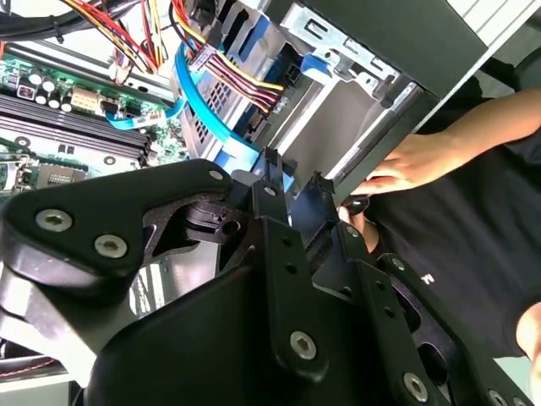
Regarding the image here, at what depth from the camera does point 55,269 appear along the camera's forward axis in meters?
0.06

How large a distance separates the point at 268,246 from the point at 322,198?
59 millimetres

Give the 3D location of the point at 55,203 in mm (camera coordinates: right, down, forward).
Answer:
(-45, 0, 70)

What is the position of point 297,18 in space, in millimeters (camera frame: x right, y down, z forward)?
(12, -81, 148)

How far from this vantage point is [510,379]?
0.09m

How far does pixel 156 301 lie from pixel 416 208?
20.53 inches

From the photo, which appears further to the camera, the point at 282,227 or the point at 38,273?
the point at 282,227

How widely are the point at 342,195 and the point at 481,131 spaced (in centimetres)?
39.5

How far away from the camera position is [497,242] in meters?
0.58

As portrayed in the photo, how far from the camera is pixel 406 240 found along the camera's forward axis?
0.70 m

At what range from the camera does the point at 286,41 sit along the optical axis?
180mm

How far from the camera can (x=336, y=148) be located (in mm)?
250

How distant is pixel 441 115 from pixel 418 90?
1.480 ft

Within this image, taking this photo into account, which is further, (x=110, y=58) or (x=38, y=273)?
(x=110, y=58)

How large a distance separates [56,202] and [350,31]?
144 mm

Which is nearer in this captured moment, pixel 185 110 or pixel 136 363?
pixel 136 363

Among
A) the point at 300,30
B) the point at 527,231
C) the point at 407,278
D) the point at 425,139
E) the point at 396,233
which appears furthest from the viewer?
the point at 396,233

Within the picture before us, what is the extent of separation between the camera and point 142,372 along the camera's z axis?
0.05m

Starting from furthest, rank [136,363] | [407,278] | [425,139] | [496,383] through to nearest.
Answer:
1. [425,139]
2. [407,278]
3. [496,383]
4. [136,363]

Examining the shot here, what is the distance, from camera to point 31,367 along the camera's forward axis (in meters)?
0.31

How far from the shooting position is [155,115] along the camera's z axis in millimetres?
275

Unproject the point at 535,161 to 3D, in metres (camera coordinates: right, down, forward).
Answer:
(0.454, -0.069, 0.564)

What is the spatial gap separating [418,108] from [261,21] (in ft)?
0.37
